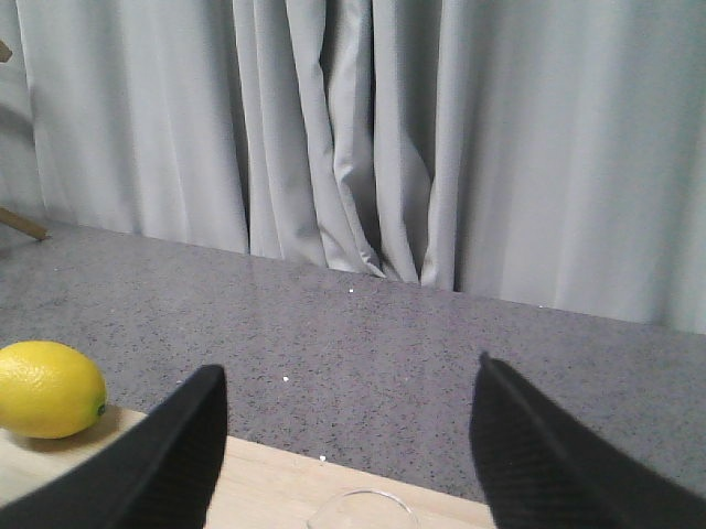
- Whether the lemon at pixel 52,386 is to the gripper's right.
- no
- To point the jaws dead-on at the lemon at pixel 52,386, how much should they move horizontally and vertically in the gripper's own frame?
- left: 19.8 cm; down: 13.7 cm
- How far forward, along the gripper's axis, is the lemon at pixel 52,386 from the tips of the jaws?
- around 20.9 cm
